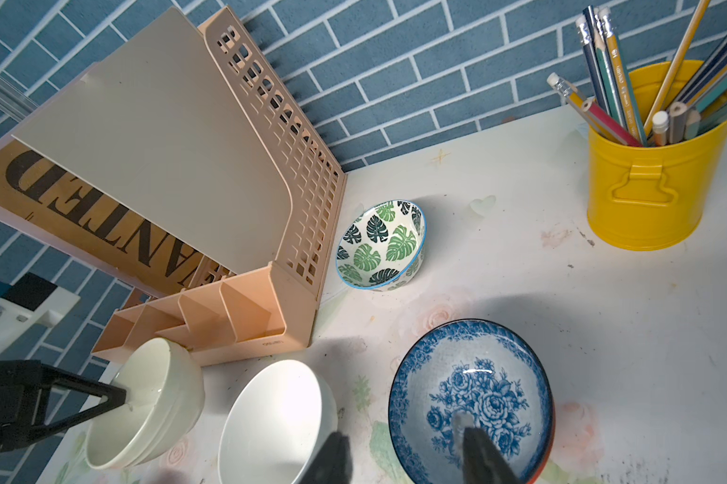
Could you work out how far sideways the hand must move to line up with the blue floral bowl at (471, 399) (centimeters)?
right: 6.1 centimeters

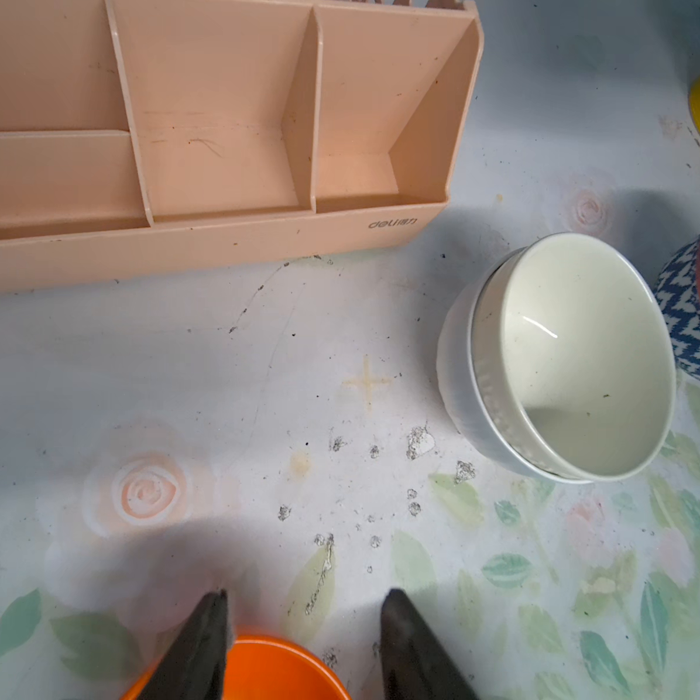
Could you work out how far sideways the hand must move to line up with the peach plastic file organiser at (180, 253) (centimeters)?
left: 6.4 centimeters

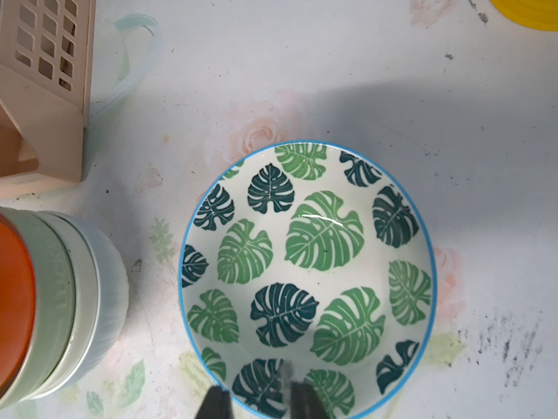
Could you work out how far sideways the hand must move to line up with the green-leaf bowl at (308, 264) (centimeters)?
right: 3.4 centimeters

